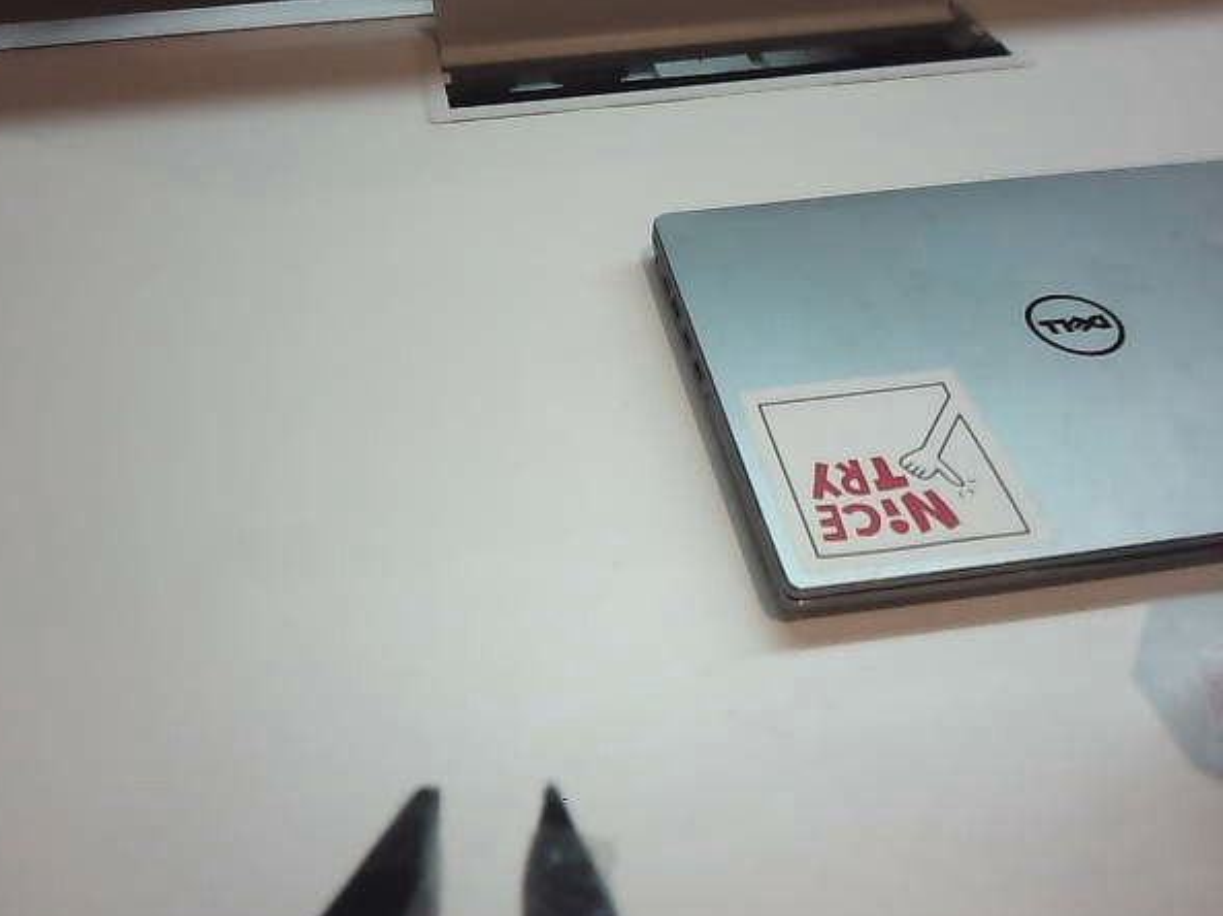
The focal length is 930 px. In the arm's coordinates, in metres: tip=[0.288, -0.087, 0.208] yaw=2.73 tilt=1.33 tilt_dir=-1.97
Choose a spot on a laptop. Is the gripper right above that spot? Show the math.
Laptop: at (960, 382)
Spot straight below the gripper: below the picture
Error right in the picture ≈ 0.155 m
Error up in the picture ≈ 0.255 m
Picture right, in the arm's axes = (cos(yaw), sin(yaw)) = (cos(2.73), sin(2.73)) = (-0.916, 0.400)
Picture up, in the arm's axes = (-sin(yaw), cos(yaw)) = (-0.400, -0.916)
Move = error right × picture right + error up × picture up = 0.155 × (-0.916, 0.400) + 0.255 × (-0.400, -0.916) = (-0.244, -0.172) m
New position = tip + move = (0.288, -0.087) + (-0.244, -0.172) = (0.044, -0.259) m
Distance to move = √((-0.244)² + (-0.172)²) = 0.299 m
Lined up (within 0.02 m)? 0.299 ≥ 0.02, so no
